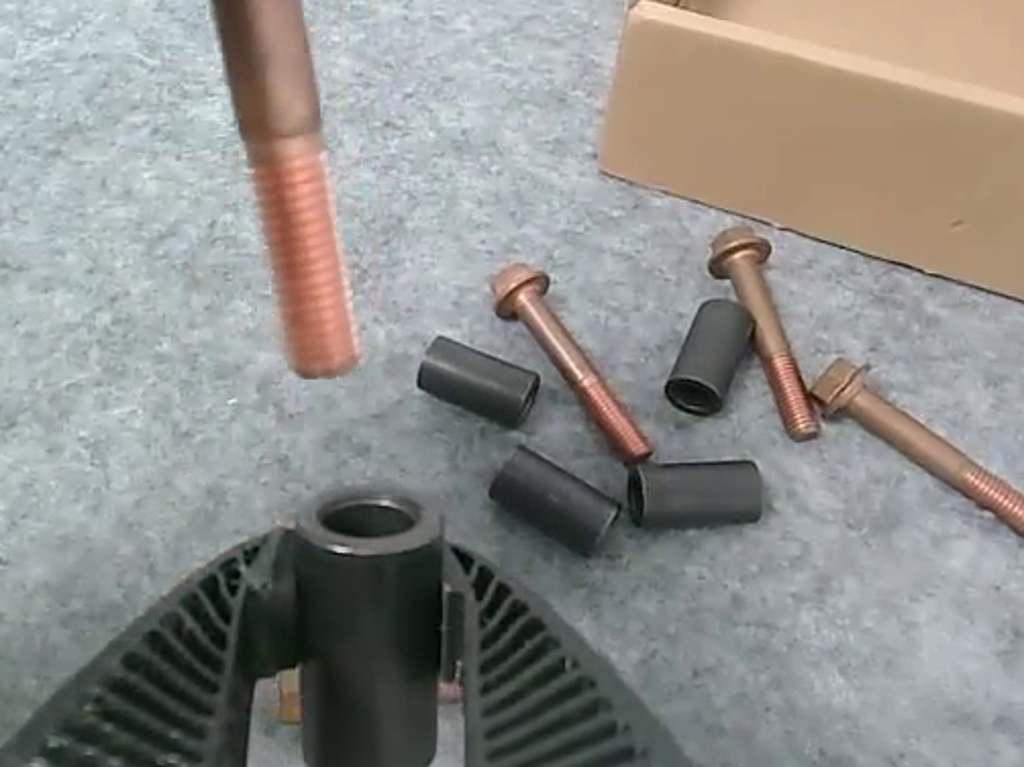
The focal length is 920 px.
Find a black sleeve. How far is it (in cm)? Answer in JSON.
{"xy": [366, 659], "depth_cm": 12.3}
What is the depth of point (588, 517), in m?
0.252
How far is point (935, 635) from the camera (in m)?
0.249
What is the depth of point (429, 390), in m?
0.284
